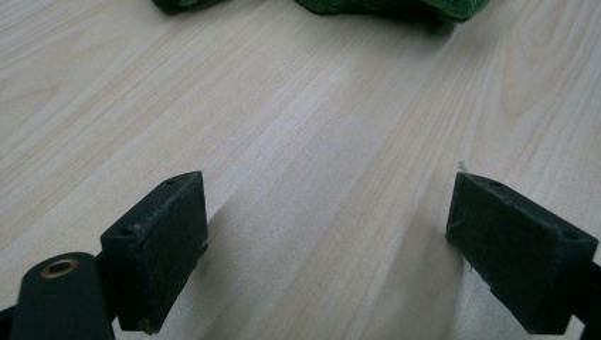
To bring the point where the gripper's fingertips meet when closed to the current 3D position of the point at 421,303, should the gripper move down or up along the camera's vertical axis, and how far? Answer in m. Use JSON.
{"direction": "down", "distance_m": 0.034}

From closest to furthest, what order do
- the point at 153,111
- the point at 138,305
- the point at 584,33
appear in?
the point at 138,305
the point at 153,111
the point at 584,33

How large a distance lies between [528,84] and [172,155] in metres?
0.15

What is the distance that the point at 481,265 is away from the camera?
7.6cm

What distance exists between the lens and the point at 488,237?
0.239ft

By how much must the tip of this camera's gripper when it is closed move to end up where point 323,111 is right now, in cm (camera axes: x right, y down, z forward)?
(0.0, -3.2, 1.5)

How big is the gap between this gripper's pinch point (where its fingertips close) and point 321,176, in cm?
0.6

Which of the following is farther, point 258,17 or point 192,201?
point 258,17

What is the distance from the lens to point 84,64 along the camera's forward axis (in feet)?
0.46

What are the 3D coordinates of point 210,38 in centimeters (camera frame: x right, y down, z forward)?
(-4.4, -6.4, 14.8)

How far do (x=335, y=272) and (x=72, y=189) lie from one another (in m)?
0.10

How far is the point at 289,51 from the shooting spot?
144mm

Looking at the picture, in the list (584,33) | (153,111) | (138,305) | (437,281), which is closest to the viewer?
(138,305)

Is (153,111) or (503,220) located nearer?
(503,220)

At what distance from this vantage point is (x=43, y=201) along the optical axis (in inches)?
4.28

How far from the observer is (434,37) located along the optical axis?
14.9cm

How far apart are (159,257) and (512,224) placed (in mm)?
76

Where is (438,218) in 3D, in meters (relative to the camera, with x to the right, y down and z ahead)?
(0.048, 0.017, 0.107)

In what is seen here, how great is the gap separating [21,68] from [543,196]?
8.79 inches

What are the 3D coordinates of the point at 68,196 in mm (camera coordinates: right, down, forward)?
(-84, 9, 110)

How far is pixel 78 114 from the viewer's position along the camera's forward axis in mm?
127

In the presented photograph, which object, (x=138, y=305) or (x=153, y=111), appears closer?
(x=138, y=305)

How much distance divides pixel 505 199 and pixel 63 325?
0.09m

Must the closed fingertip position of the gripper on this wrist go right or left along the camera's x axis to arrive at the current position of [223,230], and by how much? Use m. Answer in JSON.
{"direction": "left", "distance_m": 0.036}

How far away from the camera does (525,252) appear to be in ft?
0.21

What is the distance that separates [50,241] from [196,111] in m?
0.07

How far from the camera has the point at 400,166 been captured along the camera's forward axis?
0.381ft
